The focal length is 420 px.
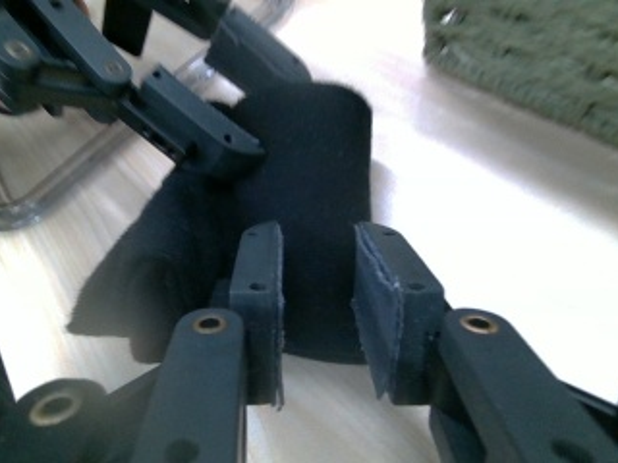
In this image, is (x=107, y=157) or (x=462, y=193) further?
(x=107, y=157)

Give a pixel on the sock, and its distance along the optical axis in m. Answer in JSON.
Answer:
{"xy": [308, 164], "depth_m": 0.110}

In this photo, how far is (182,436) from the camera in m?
0.047

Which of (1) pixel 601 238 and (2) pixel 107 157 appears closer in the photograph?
(1) pixel 601 238

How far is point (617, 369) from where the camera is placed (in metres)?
0.107

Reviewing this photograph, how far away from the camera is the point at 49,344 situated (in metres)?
0.153

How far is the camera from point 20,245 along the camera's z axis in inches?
7.22

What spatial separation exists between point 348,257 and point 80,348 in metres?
0.114

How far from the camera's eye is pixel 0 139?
227 millimetres

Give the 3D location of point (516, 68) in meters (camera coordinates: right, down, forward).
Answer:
(0.068, -0.054, 0.142)

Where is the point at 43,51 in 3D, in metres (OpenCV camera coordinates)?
(-0.072, -0.049, 0.109)

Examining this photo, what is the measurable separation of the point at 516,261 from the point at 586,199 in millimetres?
29

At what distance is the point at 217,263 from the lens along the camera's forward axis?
10.6cm

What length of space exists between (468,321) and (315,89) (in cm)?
8.1

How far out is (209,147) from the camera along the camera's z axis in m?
0.121

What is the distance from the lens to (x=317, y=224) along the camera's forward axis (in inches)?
3.97

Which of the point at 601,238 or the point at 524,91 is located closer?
the point at 601,238
